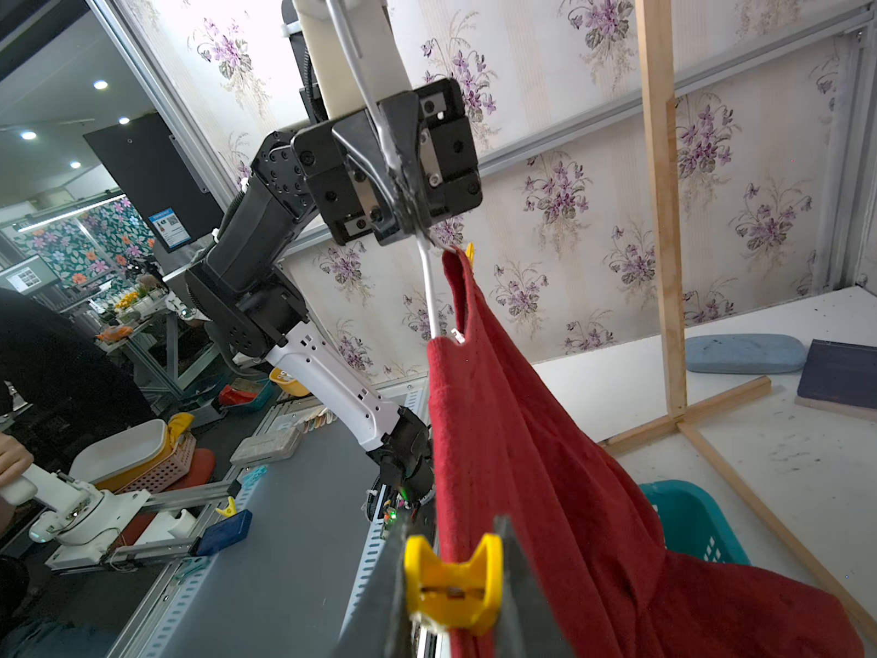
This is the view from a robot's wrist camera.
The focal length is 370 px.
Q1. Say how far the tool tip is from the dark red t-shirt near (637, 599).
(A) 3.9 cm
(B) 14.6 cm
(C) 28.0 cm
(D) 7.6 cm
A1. (C)

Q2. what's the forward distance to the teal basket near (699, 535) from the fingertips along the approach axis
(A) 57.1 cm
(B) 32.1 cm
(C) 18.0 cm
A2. (C)

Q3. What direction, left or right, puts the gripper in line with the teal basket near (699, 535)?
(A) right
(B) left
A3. (A)

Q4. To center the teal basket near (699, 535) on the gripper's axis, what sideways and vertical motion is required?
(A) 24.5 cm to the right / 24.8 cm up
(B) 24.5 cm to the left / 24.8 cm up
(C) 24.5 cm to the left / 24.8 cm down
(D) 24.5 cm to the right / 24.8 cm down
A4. (D)

